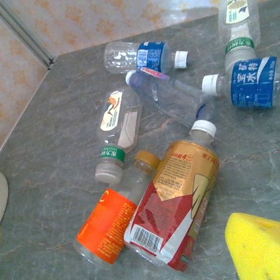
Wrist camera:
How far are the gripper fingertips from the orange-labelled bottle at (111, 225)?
approximately 19.6 centimetres
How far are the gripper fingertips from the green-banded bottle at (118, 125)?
approximately 27.1 centimetres
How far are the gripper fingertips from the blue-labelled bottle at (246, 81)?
approximately 27.3 centimetres
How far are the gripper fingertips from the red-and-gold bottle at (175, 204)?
approximately 16.9 centimetres
